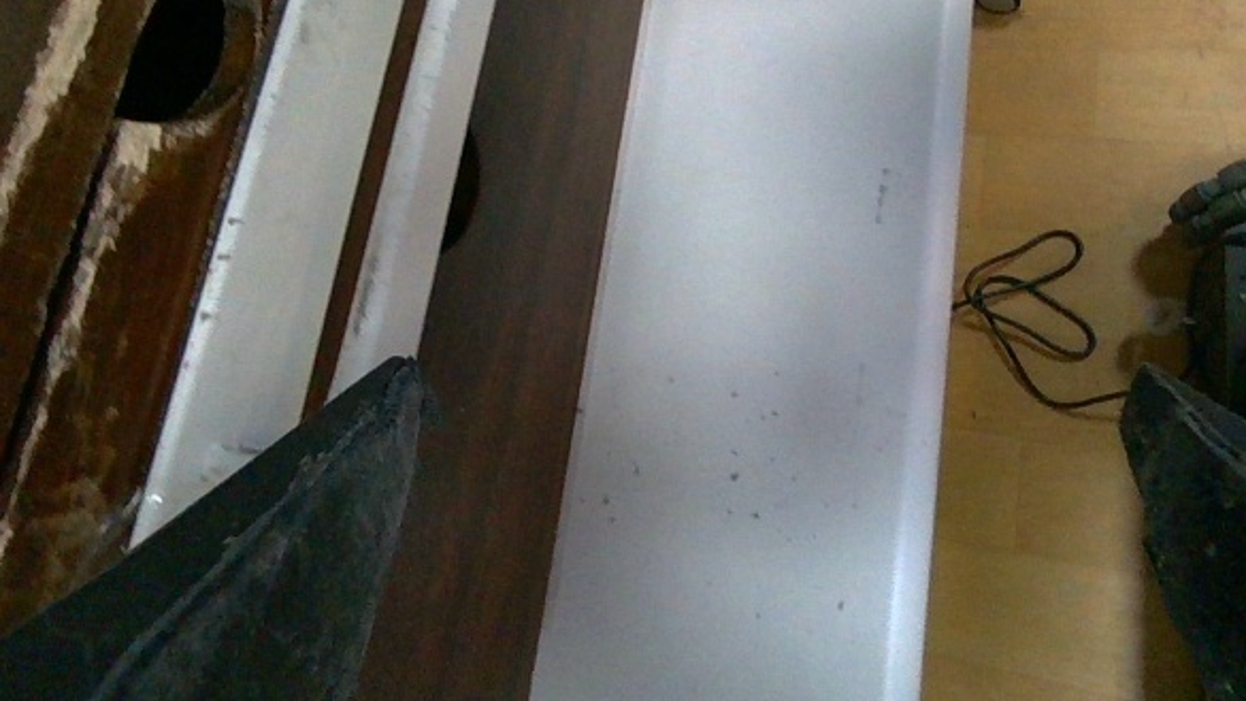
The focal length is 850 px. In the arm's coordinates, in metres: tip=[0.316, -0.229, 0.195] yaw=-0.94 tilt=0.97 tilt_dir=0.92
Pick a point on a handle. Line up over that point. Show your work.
Handle: at (322, 139)
Where the gripper would land: (940, 514)
Error right in the image ≈ -0.096 m
Error up in the image ≈ 0.060 m
Image right, in the arm's axes = (cos(yaw), sin(yaw)) = (cos(-0.94), sin(-0.94)) = (0.590, -0.808)
Image up, in the arm's axes = (-sin(yaw), cos(yaw)) = (0.808, 0.590)
Move = error right × image right + error up × image up = -0.096 × (0.590, -0.808) + 0.060 × (0.808, 0.590) = (-0.008, 0.113) m
Goal = tip + move = (0.316, -0.229) + (-0.008, 0.113) = (0.308, -0.116) m
Distance to move = √((-0.008)² + 0.113²) = 0.113 m
Lined up before the move (within 0.02 m)? 0.113 ≥ 0.02, so no
